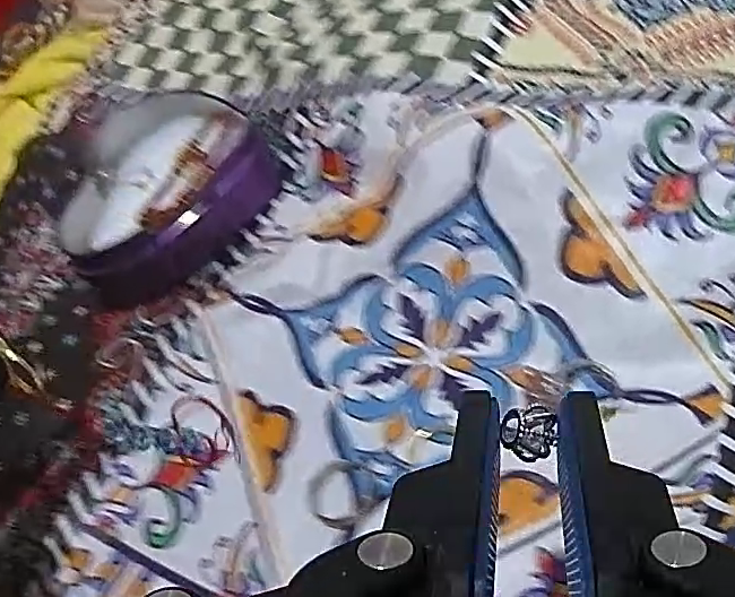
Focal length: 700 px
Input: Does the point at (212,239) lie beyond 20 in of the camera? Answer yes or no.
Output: No
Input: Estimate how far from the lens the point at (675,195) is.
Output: About 21.3 cm
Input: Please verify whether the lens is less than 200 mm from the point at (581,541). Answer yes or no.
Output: Yes
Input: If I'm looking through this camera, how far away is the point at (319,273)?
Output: About 26.2 cm
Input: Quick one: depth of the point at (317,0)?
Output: About 35.6 cm
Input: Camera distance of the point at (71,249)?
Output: About 27.8 cm
